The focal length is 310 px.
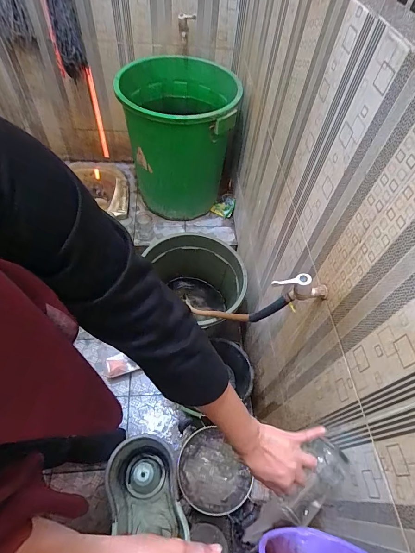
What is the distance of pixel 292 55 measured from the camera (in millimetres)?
805

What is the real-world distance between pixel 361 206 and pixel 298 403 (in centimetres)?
53.1

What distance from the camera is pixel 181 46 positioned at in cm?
129.6

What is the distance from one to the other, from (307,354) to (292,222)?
0.34 meters

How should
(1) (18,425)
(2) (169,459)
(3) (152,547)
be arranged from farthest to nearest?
(2) (169,459), (3) (152,547), (1) (18,425)

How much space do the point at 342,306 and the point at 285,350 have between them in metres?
0.36

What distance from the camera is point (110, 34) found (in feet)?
4.27

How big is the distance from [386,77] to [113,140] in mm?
1457

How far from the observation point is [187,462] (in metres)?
1.04

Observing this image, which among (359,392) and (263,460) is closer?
(263,460)

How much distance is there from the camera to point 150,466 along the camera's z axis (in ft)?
3.37

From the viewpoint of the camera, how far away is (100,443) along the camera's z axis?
1129 millimetres

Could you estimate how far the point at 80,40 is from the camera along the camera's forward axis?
1281 millimetres

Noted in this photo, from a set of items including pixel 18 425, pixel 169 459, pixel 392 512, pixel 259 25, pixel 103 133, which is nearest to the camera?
pixel 18 425

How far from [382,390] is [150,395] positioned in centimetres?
97.4

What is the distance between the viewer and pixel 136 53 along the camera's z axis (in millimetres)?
1363

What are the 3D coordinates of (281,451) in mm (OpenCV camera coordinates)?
(111, 262, 461)

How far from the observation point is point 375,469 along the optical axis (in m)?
0.50

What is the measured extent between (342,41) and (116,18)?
1.17 meters

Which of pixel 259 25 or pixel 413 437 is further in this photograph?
pixel 259 25

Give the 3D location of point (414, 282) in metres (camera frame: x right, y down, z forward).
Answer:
(0.275, 0.008, 0.411)

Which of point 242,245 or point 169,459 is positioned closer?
point 169,459

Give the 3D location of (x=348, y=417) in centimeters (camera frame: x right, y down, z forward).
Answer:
(26.2, 26.1, 57.4)
